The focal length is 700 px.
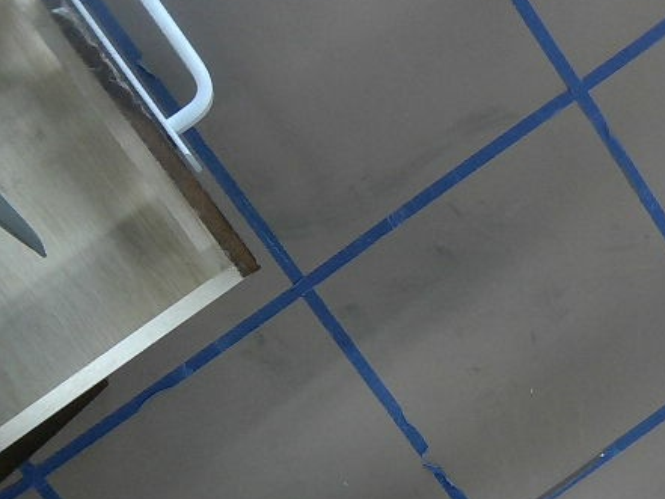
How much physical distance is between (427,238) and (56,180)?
0.246 metres

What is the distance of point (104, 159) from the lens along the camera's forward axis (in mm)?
376

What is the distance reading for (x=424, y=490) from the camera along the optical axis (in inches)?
20.03

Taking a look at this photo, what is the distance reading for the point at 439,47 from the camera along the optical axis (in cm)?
48.8

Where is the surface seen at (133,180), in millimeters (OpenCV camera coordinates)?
(-105, -36, 378)

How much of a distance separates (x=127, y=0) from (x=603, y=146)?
1.129 feet

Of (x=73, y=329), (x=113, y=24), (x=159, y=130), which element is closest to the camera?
(x=159, y=130)

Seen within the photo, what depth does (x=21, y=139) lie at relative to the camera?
1.225ft

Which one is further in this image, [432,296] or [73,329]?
[432,296]

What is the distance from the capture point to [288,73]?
1.601 feet

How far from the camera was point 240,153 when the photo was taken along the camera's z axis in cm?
49.1

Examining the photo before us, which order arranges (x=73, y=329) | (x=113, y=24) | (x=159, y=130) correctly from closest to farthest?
(x=159, y=130) → (x=73, y=329) → (x=113, y=24)

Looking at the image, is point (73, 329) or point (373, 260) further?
point (373, 260)

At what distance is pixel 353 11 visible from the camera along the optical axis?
486mm

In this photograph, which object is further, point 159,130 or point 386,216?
point 386,216

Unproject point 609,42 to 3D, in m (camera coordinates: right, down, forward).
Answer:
(0.195, -0.145, 0.489)

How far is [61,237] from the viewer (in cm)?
37.5

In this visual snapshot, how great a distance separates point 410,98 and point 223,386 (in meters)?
0.244

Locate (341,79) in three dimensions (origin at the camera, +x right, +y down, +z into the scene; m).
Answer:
(0.007, -0.117, 0.489)

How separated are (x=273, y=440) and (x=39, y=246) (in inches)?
8.81

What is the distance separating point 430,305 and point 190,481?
21.7cm

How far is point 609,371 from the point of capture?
0.504m

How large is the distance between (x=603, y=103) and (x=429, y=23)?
13.6 cm
